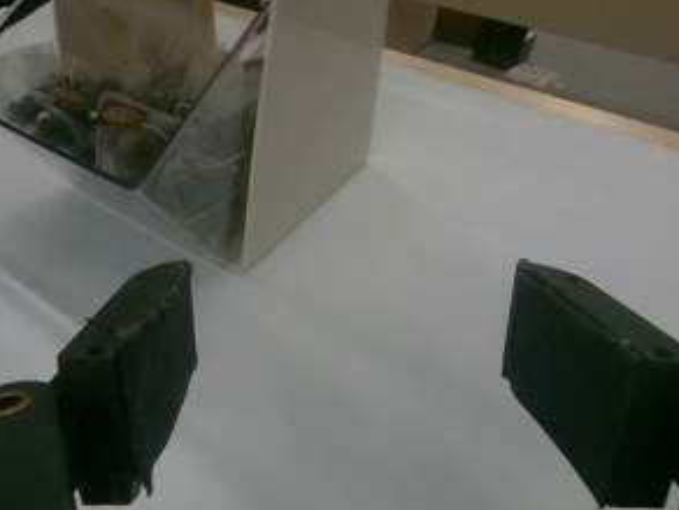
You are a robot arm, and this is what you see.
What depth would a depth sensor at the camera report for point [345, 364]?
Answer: roughly 0.216 metres
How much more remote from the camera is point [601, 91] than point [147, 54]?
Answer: roughly 1.625 metres
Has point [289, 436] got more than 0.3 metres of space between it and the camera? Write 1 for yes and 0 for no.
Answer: 0
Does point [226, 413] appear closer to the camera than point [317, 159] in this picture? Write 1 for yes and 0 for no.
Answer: 1
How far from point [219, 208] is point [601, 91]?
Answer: roughly 2.027 metres
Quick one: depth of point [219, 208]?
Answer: roughly 0.223 metres
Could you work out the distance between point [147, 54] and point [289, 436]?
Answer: roughly 0.213 metres
